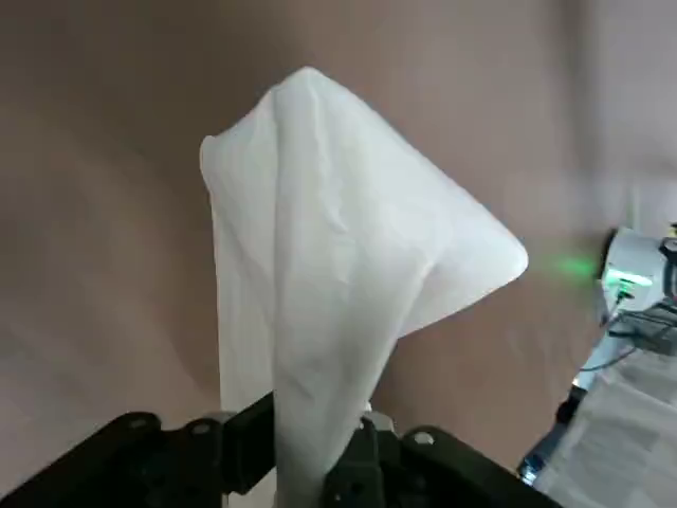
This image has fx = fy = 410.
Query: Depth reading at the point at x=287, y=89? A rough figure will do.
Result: 159 mm
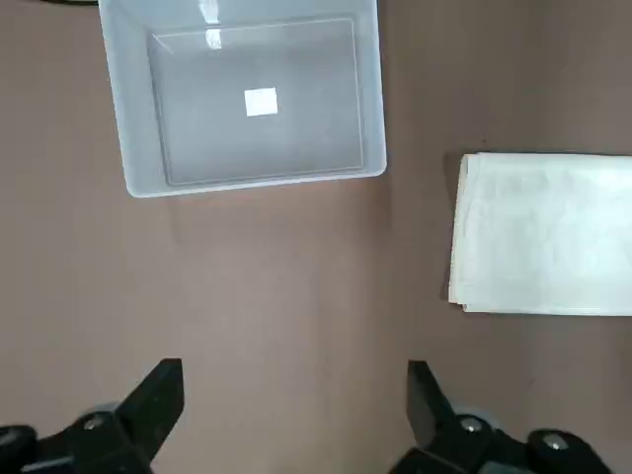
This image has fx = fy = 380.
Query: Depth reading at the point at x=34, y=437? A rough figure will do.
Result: 98 mm
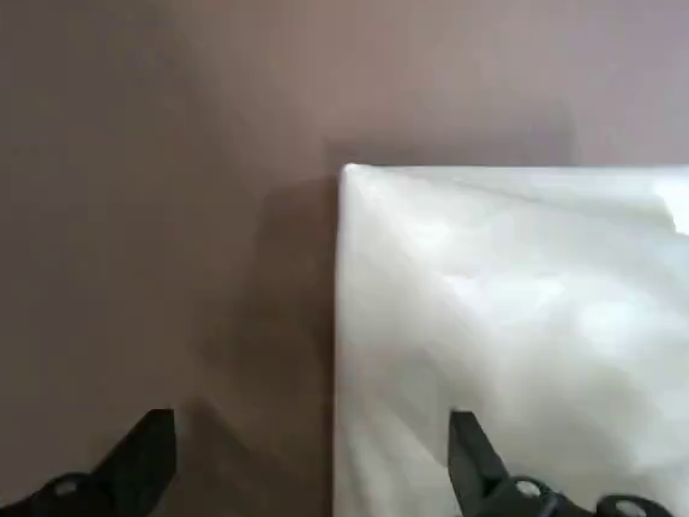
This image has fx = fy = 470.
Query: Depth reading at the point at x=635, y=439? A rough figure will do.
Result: 160 mm
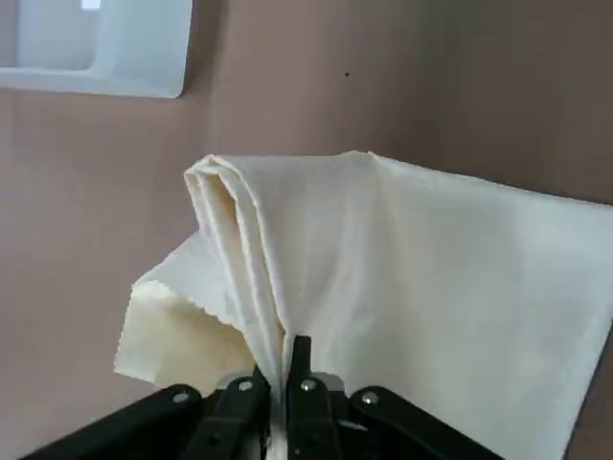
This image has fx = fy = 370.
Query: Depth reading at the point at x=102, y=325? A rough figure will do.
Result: 449 mm
